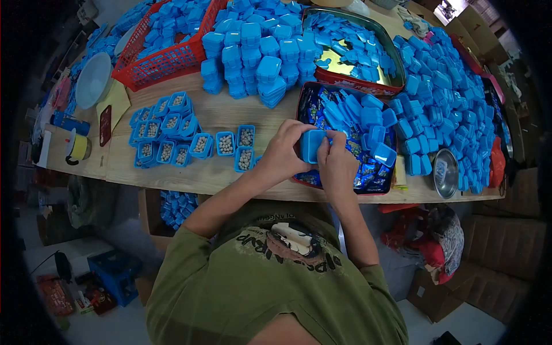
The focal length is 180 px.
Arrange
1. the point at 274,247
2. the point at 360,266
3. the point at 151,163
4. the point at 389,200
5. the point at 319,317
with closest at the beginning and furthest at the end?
1. the point at 319,317
2. the point at 274,247
3. the point at 360,266
4. the point at 151,163
5. the point at 389,200

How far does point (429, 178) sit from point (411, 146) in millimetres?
147

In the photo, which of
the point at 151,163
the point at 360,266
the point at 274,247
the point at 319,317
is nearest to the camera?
the point at 319,317

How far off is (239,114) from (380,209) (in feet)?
2.471

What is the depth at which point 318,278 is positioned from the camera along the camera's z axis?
224 mm

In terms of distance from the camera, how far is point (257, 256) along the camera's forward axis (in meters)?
0.243

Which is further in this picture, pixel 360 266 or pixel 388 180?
pixel 388 180

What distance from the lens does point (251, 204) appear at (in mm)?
432

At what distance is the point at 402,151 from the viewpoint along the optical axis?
41.9 cm

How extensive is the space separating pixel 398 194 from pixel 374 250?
0.667 feet

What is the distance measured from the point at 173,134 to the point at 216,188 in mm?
180

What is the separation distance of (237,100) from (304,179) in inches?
10.85

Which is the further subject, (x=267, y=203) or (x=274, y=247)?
(x=267, y=203)

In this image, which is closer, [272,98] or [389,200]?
[272,98]

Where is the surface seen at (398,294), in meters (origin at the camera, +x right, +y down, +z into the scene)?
(0.991, 0.999, 1.012)

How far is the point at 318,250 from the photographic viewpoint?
0.887 feet

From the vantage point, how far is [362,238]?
1.030 ft

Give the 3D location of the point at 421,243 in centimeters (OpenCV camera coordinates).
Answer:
(78.0, 37.2, 70.8)

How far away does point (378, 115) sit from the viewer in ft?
1.109

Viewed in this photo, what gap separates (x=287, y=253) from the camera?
0.255 m

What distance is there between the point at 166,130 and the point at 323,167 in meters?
0.364

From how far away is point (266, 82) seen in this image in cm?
32.1

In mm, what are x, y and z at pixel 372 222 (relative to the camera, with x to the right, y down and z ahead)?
(680, 344, 1178)
